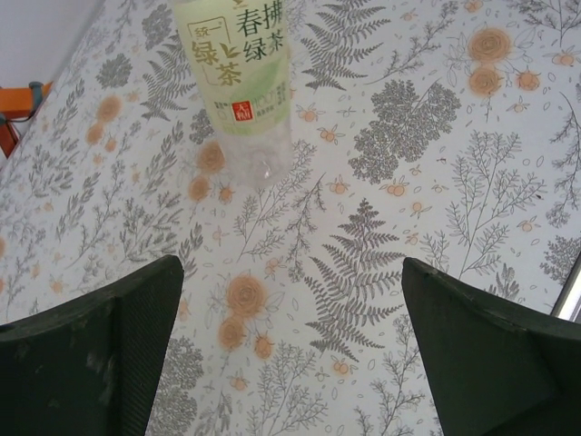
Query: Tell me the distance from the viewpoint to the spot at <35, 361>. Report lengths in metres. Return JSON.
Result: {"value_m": 0.067}
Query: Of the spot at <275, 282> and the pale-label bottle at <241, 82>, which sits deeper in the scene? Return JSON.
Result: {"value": "spot at <275, 282>"}
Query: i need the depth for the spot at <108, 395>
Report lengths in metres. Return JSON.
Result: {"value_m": 0.092}
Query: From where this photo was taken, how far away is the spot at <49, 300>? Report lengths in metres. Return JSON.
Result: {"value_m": 0.463}
